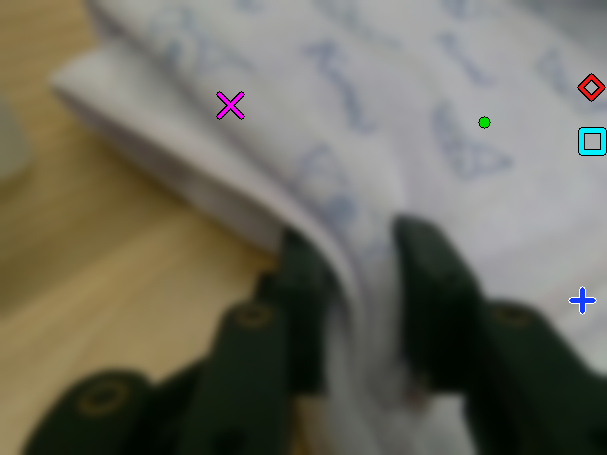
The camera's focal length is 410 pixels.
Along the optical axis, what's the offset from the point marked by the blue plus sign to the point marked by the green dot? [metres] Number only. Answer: 0.021
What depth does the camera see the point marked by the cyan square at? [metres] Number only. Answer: 0.138
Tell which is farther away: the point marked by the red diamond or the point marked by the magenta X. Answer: point marked by the red diamond
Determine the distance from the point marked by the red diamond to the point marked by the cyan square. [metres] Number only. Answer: 0.027
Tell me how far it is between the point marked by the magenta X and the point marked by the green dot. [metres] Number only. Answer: 0.079
